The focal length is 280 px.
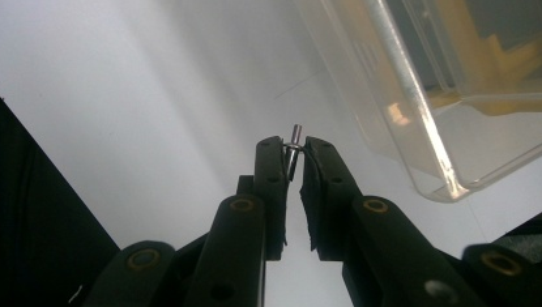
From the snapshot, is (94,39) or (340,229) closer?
(340,229)

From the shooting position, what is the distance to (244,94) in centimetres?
27.8

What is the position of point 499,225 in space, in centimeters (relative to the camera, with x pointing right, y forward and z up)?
(27.6, 34.0, -8.7)

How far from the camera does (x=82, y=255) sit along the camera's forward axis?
287 mm

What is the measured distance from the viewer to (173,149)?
0.277 m

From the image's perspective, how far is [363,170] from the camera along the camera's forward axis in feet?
1.008

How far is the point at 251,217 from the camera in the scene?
69 mm

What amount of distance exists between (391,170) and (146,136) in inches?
10.08

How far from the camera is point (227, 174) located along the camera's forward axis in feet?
0.948

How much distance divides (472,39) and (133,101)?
268 mm

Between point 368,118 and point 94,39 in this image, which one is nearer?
point 94,39

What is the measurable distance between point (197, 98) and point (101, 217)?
15.1 centimetres

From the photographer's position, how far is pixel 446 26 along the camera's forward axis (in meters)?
0.175

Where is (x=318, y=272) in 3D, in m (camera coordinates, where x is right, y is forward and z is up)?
(0.053, 0.321, -0.135)

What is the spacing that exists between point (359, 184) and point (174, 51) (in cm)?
23.1

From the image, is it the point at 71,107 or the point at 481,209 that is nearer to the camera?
the point at 71,107

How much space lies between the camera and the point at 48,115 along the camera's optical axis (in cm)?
25.6

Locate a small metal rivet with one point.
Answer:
[294,143]
